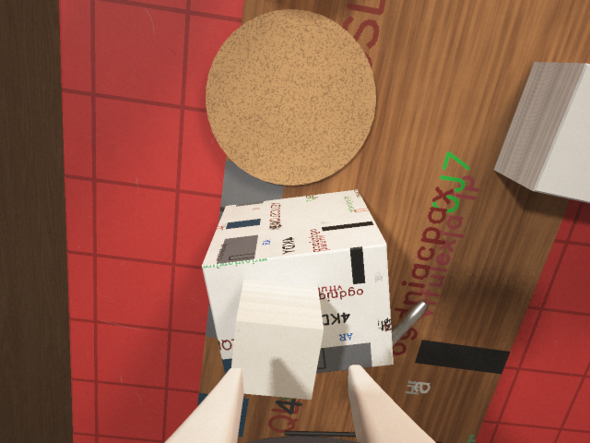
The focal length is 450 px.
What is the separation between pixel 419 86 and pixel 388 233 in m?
0.092

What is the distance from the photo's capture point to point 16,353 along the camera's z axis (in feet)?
3.775

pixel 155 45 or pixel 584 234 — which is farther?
pixel 584 234

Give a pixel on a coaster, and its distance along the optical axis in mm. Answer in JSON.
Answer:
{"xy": [290, 97], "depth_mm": 258}

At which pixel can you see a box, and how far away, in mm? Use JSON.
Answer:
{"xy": [312, 257], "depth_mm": 201}

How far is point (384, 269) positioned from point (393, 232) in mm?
93

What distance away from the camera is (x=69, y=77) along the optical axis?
0.843ft

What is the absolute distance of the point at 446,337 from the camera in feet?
1.053

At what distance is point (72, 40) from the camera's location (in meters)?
0.250

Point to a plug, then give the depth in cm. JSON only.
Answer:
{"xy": [407, 320], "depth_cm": 30.6}

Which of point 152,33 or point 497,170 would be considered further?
point 497,170

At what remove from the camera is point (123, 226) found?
0.947 ft

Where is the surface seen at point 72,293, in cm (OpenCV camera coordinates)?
(-15.1, 4.8, 30.5)

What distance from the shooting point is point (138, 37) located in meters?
0.250

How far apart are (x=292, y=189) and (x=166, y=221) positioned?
84 millimetres

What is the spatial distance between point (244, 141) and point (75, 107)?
10.1cm

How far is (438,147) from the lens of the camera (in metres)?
0.274

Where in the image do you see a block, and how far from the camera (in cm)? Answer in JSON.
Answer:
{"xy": [277, 339], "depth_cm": 17.5}

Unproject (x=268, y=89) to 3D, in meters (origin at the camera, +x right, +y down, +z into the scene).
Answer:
(-0.015, -0.076, 0.256)

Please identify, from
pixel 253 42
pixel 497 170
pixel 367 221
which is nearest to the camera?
pixel 367 221

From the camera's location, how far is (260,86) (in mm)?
256
